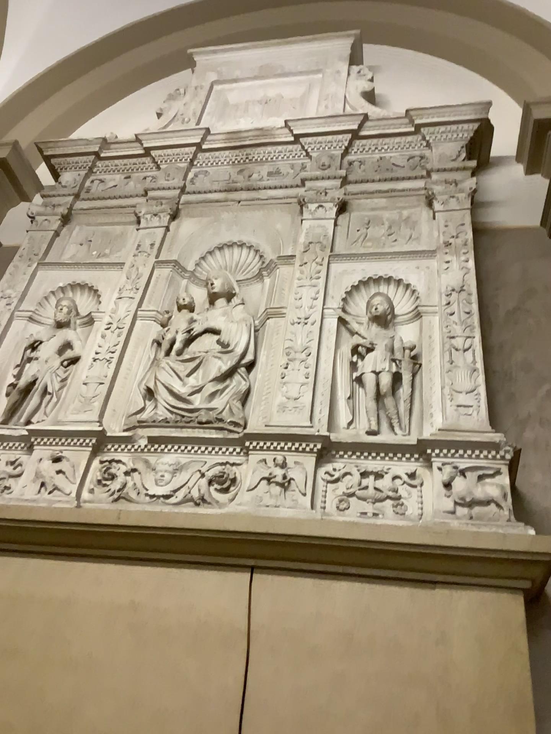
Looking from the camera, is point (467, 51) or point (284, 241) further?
point (467, 51)

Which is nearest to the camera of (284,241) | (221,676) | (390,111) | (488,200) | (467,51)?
(221,676)

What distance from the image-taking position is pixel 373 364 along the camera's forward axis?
7.21 feet

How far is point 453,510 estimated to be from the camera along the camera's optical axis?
68.7 inches

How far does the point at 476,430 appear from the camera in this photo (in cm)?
190

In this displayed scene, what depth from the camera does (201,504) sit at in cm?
192

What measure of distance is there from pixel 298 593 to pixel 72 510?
2.43ft

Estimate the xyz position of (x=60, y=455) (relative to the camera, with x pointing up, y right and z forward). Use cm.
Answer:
(-31, -74, 211)

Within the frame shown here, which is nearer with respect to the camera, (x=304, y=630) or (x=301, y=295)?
(x=304, y=630)

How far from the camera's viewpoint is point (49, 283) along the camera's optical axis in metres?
2.77

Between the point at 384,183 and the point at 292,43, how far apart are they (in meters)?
1.39

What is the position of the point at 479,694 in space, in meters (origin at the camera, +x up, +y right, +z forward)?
(-0.78, 0.48, 1.46)

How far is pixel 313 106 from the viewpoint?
326 cm

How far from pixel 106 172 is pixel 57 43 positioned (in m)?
1.23

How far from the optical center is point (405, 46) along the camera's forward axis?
3734 mm

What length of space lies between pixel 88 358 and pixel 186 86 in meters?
2.01

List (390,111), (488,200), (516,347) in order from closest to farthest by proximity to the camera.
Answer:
(516,347) < (488,200) < (390,111)

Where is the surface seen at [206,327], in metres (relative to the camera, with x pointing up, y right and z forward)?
(0.15, -0.28, 2.43)

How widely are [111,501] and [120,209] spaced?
1649mm

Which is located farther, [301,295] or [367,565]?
[301,295]

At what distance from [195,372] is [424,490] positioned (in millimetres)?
942

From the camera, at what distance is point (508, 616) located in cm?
155

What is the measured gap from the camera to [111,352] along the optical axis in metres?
2.43
